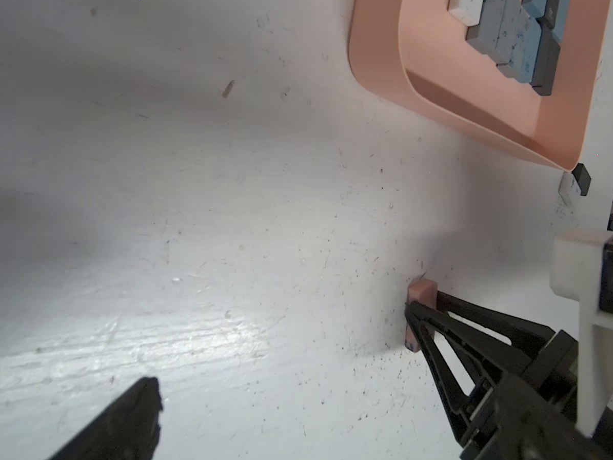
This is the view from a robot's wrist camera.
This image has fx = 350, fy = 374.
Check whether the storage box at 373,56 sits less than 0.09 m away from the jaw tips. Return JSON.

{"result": false}

